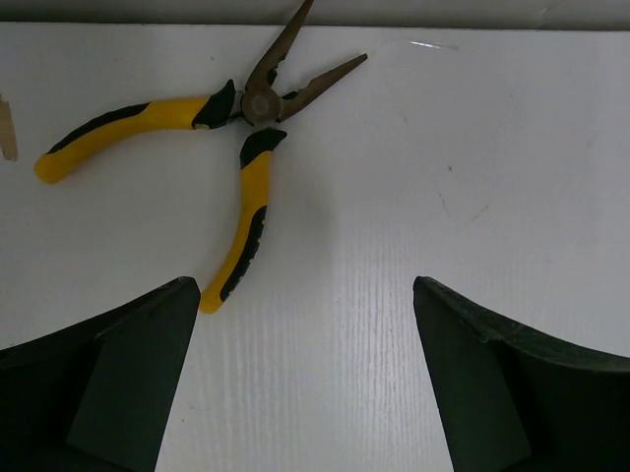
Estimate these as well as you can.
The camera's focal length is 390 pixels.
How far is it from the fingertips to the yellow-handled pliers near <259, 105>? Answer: About 0.091 m
